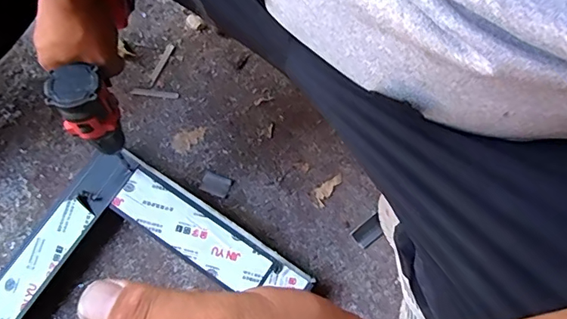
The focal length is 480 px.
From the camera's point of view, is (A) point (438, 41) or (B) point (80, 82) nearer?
(A) point (438, 41)

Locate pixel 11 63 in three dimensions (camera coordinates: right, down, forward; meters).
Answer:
(-0.432, -0.152, 0.753)

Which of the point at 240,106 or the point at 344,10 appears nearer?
the point at 344,10

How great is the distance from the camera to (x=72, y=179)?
0.725 m

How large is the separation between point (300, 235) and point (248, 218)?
0.273 ft

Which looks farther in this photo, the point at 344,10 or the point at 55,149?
the point at 55,149

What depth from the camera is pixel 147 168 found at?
0.709 m

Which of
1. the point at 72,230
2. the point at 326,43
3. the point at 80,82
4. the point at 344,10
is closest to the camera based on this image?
the point at 344,10

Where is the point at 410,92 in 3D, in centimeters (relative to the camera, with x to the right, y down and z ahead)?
(7.9, -4.1, 30.7)

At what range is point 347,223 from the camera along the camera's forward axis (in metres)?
0.742

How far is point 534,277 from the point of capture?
0.901 ft

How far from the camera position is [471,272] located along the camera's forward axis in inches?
11.42

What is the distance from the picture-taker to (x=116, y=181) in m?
0.694

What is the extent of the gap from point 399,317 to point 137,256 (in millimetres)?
393

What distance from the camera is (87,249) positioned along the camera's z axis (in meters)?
0.703

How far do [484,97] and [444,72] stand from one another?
28 millimetres

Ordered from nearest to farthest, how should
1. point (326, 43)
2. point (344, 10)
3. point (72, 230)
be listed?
point (344, 10) < point (326, 43) < point (72, 230)

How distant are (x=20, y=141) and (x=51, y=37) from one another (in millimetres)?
302

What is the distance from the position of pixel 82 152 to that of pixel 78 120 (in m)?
0.247

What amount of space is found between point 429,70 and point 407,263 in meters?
0.371

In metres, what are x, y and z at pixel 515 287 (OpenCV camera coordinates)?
(0.128, 0.071, 0.272)

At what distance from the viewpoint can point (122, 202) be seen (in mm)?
691

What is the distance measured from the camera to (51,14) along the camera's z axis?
482 mm
